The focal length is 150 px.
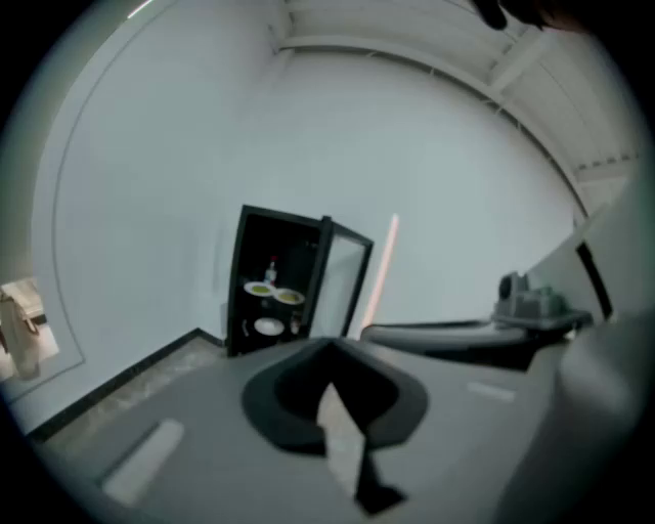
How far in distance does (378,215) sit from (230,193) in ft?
3.217

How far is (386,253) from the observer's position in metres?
0.882

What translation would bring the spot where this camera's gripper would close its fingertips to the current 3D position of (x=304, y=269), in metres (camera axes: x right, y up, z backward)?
(-0.155, 0.009, -0.783)

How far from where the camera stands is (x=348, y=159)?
2.733ft

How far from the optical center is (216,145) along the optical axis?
0.776m

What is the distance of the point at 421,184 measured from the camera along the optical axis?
32.10 inches

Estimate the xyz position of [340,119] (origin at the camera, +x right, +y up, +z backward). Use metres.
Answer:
(0.070, 0.940, -0.799)

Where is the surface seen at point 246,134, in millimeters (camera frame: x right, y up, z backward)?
(-600, 920, -844)

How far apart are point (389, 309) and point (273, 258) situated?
77.0 cm

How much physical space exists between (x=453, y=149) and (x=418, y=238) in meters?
0.728

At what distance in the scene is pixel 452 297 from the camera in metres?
0.876

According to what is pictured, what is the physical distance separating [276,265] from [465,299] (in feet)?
4.247

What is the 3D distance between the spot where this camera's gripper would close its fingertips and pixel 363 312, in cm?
89.2

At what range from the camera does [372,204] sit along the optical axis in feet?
2.806

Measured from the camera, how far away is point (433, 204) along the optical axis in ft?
2.697

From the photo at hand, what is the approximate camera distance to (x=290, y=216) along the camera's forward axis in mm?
557

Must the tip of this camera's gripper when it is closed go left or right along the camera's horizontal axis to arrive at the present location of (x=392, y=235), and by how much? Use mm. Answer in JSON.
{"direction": "right", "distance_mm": 363}

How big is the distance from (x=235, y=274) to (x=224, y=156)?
36.99 inches

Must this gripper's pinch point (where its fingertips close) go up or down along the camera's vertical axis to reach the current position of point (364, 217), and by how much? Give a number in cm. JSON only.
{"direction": "up", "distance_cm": 31.3}

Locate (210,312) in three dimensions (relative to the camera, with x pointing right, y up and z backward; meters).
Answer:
(-0.871, -0.371, -0.937)

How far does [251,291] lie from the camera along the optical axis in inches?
25.80

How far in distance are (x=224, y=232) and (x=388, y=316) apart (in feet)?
4.017
